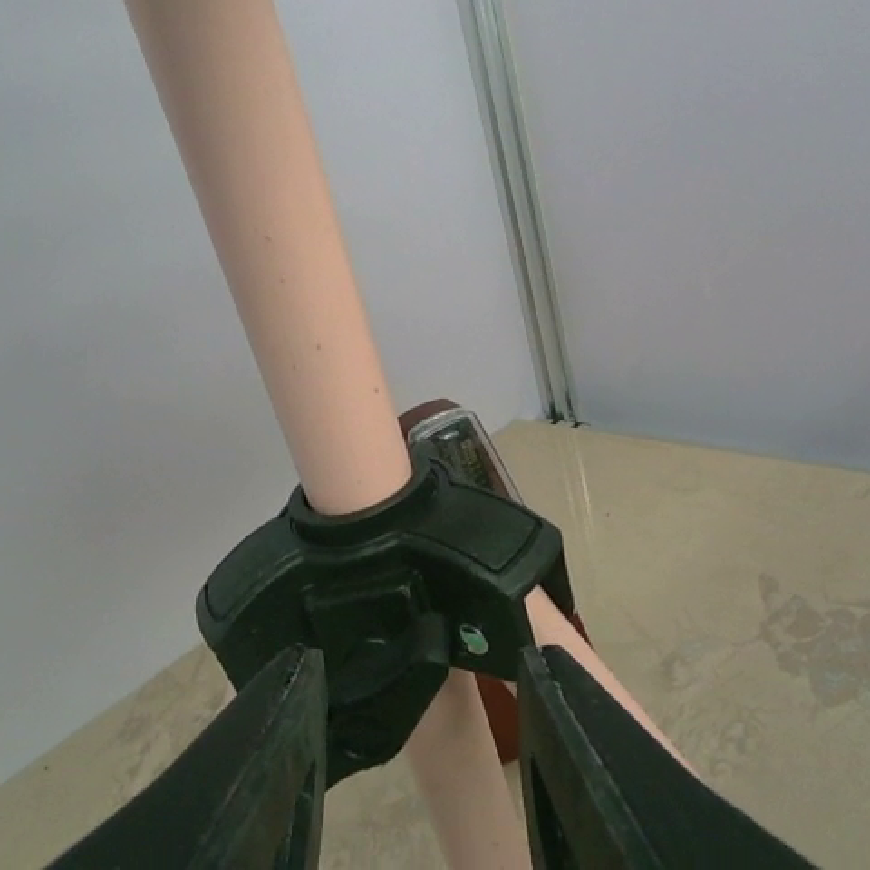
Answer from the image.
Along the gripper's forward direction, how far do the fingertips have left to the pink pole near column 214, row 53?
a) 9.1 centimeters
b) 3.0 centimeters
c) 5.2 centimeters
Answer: b
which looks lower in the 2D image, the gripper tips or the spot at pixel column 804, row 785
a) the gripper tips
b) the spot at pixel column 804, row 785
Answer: b
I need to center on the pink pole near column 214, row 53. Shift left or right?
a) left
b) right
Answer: a
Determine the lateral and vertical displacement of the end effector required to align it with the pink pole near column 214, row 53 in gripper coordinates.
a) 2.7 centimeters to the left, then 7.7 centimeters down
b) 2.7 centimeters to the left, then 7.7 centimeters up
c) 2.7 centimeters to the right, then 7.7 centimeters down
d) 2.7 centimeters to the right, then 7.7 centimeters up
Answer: b
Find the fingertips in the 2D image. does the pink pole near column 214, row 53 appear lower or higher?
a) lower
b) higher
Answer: b
